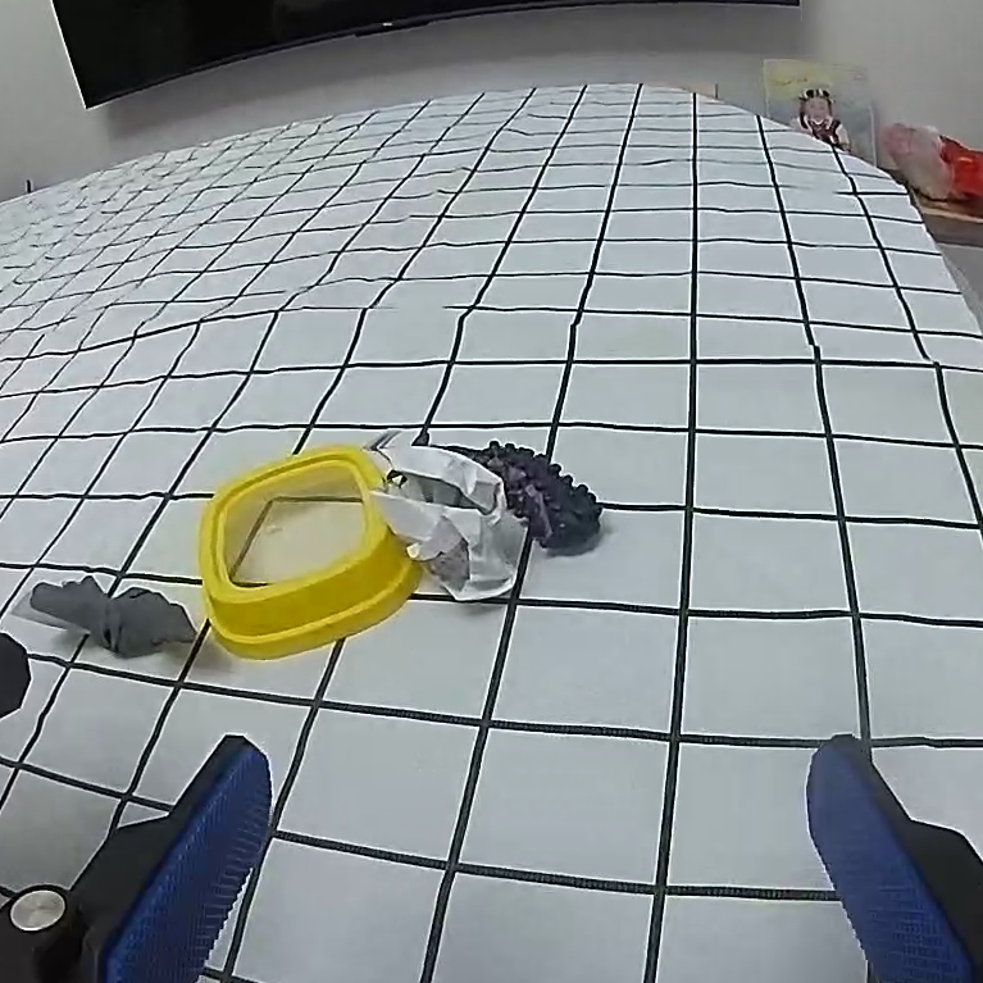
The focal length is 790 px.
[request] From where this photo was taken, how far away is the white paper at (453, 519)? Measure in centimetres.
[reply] 20.5 centimetres
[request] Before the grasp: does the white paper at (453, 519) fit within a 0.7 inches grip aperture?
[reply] nope
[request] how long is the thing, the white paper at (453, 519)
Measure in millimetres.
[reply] 52 millimetres
